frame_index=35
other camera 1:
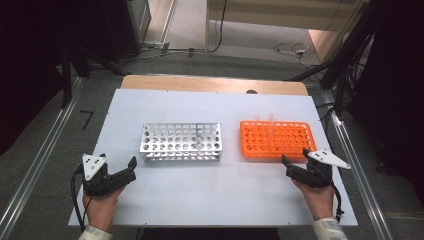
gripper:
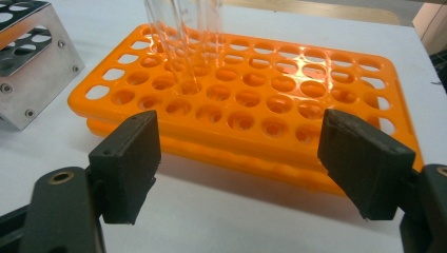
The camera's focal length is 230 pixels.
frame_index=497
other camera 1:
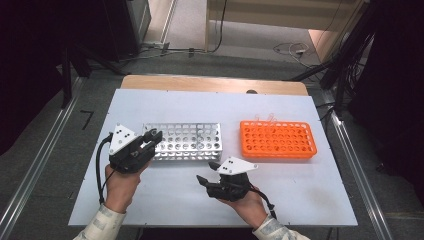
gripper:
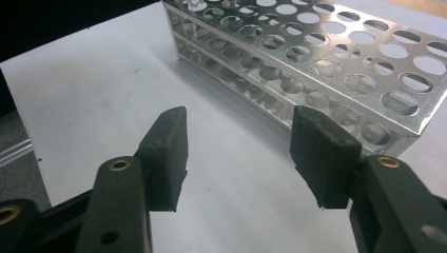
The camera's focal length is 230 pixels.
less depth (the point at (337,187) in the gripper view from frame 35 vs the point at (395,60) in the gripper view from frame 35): point at (337,187) in the gripper view from frame 35
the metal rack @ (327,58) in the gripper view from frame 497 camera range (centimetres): 15.9
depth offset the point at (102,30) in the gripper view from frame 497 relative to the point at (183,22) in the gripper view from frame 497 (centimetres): 10.0
